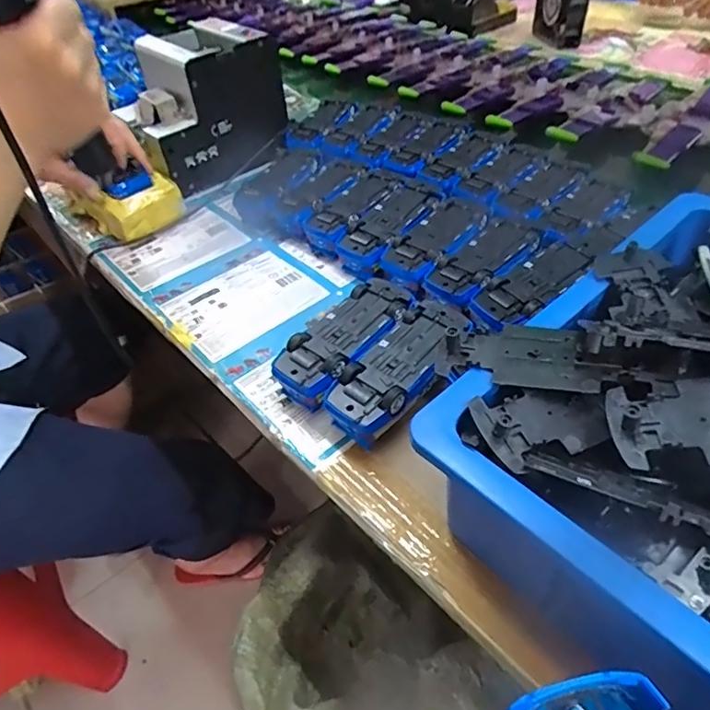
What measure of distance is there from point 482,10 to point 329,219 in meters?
0.820

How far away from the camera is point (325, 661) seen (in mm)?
577

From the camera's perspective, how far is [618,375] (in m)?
0.262

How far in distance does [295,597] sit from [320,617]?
0.126ft

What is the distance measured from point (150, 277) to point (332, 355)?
0.273m

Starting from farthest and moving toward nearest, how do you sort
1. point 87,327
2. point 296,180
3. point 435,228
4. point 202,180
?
point 87,327, point 202,180, point 296,180, point 435,228

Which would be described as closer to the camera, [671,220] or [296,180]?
[671,220]

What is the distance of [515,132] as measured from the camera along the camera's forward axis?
75.9 cm

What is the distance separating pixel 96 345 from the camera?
858 mm

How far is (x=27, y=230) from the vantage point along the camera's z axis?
1429mm

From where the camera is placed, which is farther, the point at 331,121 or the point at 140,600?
the point at 140,600

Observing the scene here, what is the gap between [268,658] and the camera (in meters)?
0.552

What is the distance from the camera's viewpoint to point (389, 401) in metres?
0.370

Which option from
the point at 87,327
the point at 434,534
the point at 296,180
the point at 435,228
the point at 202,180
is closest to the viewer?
the point at 434,534

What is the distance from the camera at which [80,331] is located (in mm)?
883

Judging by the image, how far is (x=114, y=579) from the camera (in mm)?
1070

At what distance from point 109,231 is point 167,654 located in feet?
2.600

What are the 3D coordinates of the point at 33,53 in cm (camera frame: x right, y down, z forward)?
(-24.9, -23.3, 42.5)

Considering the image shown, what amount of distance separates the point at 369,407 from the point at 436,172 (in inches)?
13.76

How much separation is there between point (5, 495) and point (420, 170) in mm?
593

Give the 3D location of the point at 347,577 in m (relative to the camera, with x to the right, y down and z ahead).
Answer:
(-0.008, 0.256, 0.592)

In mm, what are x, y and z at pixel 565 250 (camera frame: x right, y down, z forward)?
(190, -94, 475)
